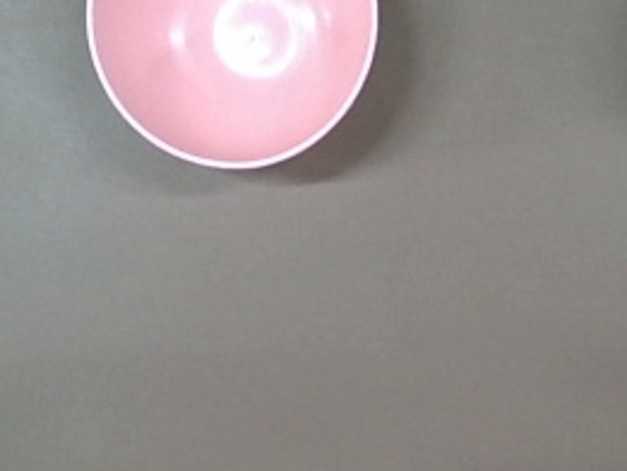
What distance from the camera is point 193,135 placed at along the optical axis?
46.9 centimetres

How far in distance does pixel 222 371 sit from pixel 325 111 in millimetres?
151

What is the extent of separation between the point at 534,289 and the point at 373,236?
8.8 centimetres

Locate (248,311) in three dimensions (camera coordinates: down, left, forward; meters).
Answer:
(0.041, 0.034, 0.500)

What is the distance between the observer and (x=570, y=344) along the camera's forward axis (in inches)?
18.76

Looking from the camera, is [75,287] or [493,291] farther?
[75,287]

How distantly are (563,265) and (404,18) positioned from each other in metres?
0.150

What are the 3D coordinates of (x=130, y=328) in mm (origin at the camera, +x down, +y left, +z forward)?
(51, 99, 509)

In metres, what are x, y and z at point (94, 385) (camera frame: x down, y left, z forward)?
(0.083, 0.120, 0.513)

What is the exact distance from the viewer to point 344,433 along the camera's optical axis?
0.495 m

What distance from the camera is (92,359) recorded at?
0.513 metres

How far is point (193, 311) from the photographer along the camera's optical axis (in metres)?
0.504

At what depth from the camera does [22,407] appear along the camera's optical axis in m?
0.520

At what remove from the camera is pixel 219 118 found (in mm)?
480

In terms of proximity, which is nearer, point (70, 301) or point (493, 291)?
point (493, 291)

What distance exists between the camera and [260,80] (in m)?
0.487

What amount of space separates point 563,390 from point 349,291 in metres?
0.124

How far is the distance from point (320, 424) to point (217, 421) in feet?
0.186

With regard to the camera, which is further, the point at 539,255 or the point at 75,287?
the point at 75,287

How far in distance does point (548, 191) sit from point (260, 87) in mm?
157

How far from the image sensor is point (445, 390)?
0.487 metres
